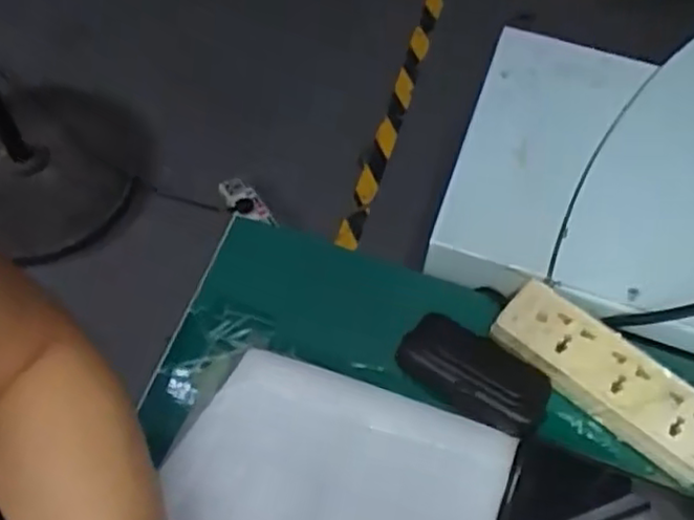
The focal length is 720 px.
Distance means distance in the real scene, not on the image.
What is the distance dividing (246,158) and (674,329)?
4.267 feet

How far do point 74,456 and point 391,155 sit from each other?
1424 millimetres

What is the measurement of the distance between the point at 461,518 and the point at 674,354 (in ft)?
0.703

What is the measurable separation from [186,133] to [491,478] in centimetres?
123.1

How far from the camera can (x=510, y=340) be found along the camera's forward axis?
0.511 metres

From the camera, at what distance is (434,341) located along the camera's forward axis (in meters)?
0.513

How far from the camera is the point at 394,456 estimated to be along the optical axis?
485mm

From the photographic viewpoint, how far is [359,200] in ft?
5.455

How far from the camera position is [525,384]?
1.590 ft

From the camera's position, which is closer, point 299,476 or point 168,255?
point 299,476

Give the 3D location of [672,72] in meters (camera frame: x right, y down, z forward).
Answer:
(0.291, -0.167, 0.640)

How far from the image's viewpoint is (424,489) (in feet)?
1.555

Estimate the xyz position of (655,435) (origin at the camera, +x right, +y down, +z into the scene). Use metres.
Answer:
(0.205, 0.117, 0.476)

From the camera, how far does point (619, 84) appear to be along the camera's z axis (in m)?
0.618

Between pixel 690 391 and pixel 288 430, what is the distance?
10.88 inches

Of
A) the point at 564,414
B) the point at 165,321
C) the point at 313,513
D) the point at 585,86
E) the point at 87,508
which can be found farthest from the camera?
the point at 165,321

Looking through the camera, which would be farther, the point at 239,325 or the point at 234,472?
the point at 239,325

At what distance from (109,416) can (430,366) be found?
0.221 meters

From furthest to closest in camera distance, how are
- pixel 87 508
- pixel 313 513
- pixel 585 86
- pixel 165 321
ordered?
pixel 165 321 > pixel 585 86 > pixel 313 513 > pixel 87 508

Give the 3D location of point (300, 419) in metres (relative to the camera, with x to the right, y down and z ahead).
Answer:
(-0.032, 0.111, 0.496)

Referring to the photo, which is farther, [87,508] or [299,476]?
[299,476]

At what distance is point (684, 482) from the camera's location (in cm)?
48.7

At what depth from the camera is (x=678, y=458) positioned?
47.1 centimetres
